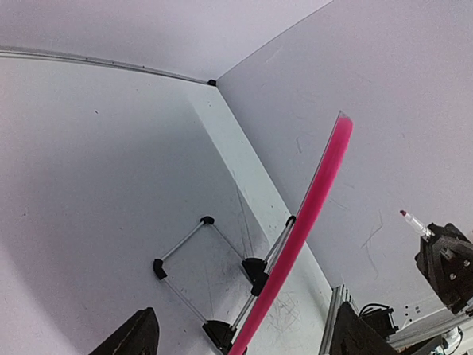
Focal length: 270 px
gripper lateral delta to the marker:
Right by 15.3 cm.
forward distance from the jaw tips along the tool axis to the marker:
11.0 cm.
